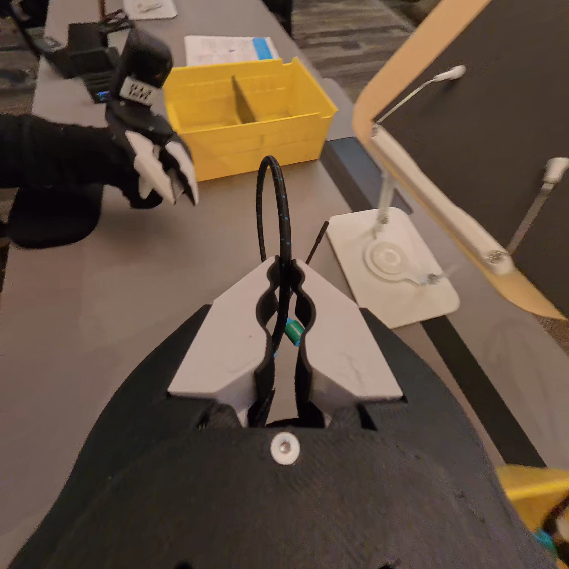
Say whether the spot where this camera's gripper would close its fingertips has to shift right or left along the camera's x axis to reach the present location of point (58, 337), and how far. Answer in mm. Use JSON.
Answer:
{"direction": "left", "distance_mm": 308}

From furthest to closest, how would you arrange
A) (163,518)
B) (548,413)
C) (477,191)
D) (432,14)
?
(548,413) > (432,14) > (477,191) > (163,518)

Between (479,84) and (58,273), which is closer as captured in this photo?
(479,84)

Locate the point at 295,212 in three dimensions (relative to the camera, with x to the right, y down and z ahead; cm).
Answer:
(2.1, -13.7, 45.5)

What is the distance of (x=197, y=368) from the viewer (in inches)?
2.77

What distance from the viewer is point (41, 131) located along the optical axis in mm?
326

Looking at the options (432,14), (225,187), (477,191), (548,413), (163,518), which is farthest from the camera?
(225,187)

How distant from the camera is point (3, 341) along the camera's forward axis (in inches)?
12.52

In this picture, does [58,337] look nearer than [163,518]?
No

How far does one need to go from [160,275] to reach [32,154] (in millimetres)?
233

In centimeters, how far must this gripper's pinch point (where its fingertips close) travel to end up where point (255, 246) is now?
27.2

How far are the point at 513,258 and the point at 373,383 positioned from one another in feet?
0.785

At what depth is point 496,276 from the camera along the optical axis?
22.4 cm

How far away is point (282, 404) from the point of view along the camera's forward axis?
0.306m

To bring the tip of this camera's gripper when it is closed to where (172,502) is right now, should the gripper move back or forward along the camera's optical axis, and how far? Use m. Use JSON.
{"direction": "back", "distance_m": 0.110}

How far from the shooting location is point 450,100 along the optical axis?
0.252 metres

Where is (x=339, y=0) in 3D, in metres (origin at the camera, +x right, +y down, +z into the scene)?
(0.676, -3.494, 2.937)

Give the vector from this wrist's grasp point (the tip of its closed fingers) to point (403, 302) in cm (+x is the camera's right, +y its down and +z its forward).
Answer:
(18.9, 4.3, 22.6)

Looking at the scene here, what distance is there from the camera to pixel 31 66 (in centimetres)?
193.1

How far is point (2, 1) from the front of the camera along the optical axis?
4.313 feet

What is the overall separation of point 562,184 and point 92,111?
2.740 ft

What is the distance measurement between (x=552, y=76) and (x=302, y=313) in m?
0.315

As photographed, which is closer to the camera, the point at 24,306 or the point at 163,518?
the point at 163,518

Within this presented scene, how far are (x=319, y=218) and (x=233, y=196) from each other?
0.172 m

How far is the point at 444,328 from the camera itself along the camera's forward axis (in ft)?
1.204

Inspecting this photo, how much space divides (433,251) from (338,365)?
0.449m

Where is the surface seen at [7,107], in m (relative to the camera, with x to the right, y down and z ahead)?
(-1.955, -1.252, 1.685)
